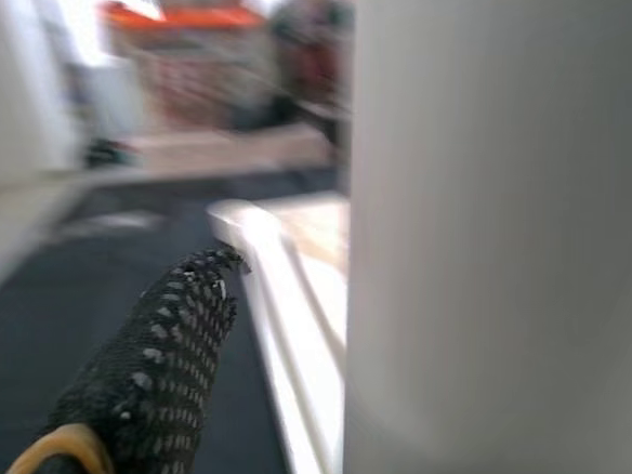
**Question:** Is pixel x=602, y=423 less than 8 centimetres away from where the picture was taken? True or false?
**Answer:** True.

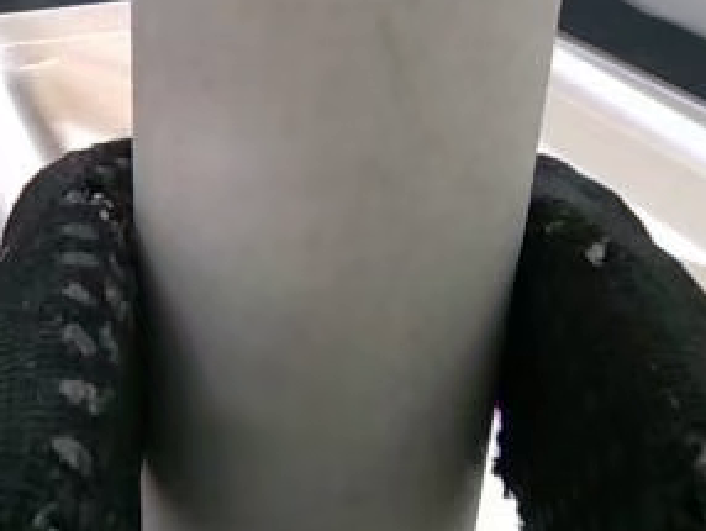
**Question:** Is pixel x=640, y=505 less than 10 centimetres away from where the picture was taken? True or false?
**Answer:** True.

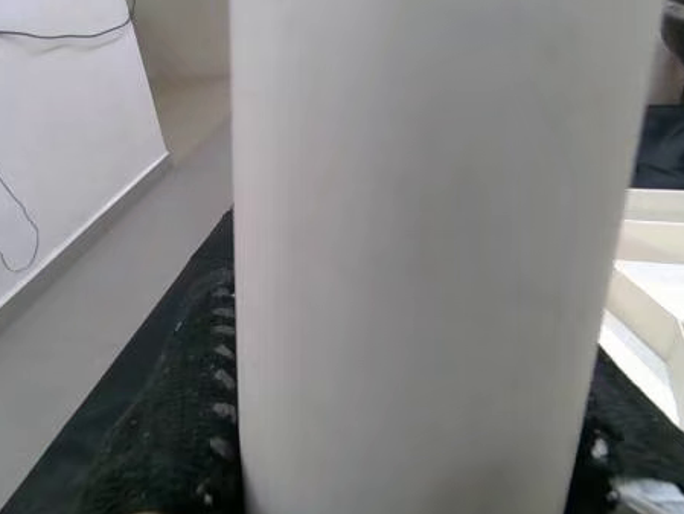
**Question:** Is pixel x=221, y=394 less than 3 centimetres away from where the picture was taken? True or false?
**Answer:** False.

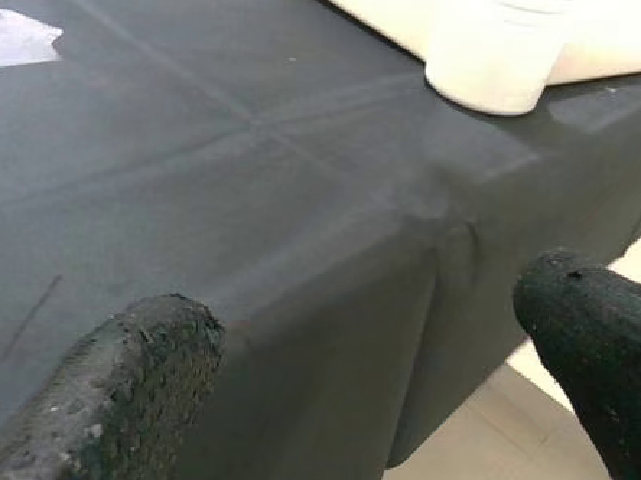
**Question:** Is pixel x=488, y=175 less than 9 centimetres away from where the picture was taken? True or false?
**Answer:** False.

